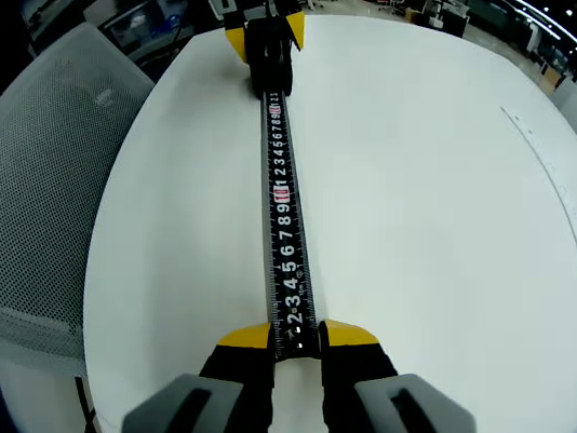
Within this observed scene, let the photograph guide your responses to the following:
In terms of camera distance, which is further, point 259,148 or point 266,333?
point 259,148

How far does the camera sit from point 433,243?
5.57 inches

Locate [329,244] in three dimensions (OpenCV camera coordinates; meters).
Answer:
(0.027, 0.019, 0.149)

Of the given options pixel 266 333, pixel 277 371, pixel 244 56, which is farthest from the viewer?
pixel 244 56

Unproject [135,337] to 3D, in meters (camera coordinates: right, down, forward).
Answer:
(-0.116, 0.090, 0.125)

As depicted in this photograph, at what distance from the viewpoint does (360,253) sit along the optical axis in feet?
0.473

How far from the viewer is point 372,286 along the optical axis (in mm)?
133

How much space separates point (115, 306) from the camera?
137 mm

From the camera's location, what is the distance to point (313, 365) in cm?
11.3

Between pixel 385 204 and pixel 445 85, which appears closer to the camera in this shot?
pixel 385 204

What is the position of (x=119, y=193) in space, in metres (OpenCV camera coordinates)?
(-0.176, -0.023, 0.189)

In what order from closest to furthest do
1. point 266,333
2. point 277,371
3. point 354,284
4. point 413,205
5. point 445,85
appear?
point 266,333
point 277,371
point 354,284
point 413,205
point 445,85

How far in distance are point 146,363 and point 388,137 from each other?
0.278 meters

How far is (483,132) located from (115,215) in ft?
1.405

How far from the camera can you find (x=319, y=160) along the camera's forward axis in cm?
18.2

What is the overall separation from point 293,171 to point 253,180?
3.3 centimetres

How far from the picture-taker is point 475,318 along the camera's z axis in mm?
111

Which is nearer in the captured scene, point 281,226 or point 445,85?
point 281,226

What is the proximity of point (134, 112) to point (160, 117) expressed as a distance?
104 millimetres

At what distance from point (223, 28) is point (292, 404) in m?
0.710

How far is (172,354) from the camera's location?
0.120 m

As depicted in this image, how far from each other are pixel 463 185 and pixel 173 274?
0.251 meters

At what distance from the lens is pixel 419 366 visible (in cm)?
10.4
